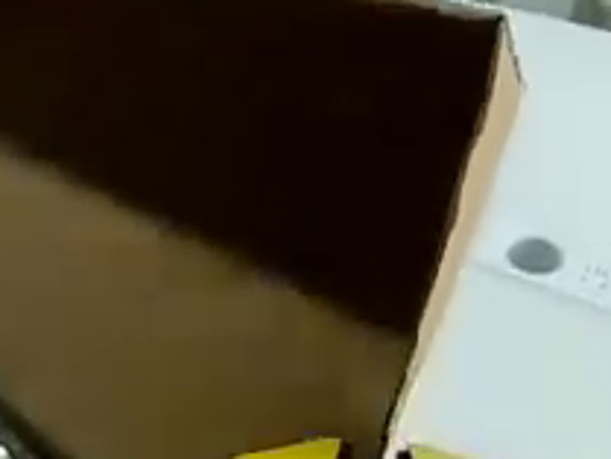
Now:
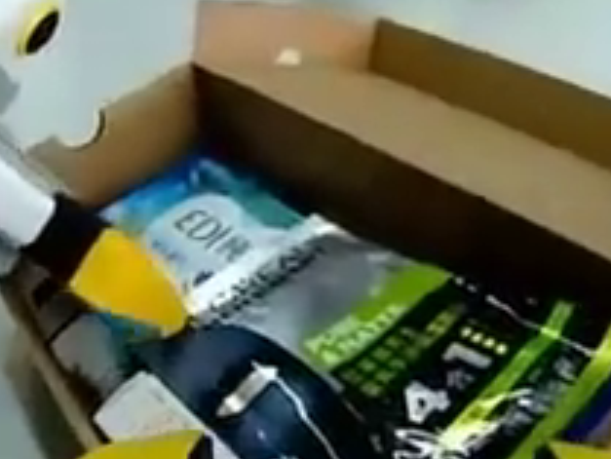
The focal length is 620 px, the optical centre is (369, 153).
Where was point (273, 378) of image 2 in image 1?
out of view
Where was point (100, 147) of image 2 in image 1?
out of view
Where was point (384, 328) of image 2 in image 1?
out of view
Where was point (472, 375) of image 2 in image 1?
out of view
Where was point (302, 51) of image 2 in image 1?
out of view
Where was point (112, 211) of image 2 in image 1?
out of view
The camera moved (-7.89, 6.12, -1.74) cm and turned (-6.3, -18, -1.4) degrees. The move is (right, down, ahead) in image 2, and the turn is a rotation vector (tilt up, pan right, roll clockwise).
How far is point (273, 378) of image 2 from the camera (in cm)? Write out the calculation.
Same point in image 1: out of view, so can't triangulate
Depth by eye ≈ 19.2 cm
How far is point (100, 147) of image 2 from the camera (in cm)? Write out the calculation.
Same point in image 1: out of view, so can't triangulate
Depth by eye ≈ 31.3 cm
